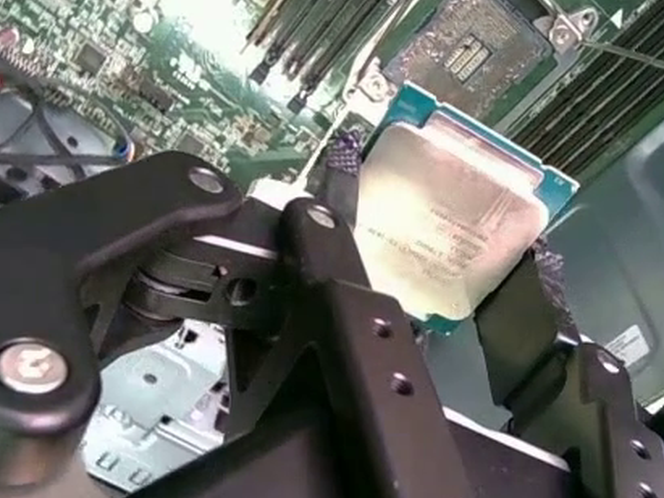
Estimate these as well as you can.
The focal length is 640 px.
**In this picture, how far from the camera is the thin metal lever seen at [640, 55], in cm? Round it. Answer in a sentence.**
It's roughly 28 centimeters from the lens.

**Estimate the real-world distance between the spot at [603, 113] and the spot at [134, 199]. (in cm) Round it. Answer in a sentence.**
That's roughly 26 centimeters.

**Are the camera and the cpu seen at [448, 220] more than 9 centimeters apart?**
yes

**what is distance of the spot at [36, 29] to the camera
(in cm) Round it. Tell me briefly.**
Approximately 30 centimeters.

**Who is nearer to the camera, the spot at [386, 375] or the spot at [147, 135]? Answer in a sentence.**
The spot at [386, 375] is closest.

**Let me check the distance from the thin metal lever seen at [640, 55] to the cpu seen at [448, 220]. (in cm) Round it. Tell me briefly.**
19 centimeters or so.

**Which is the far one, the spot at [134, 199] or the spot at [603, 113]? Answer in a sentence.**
It would be the spot at [603, 113].

